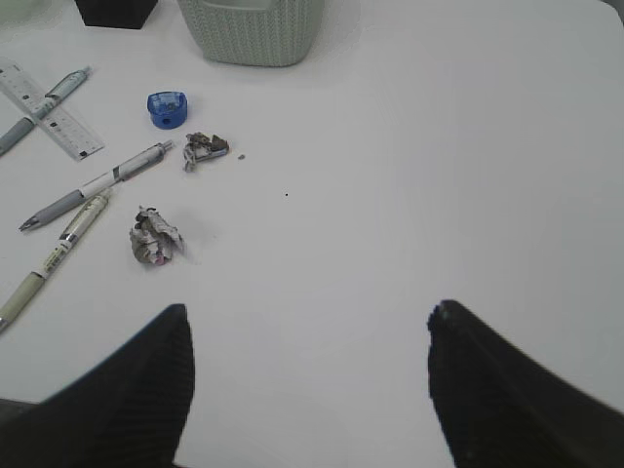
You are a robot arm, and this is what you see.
How far are the tips of the gripper jaws from the scraps at x=157, y=237?
[1] 28 cm
[2] 60 cm
[3] 126 cm
1
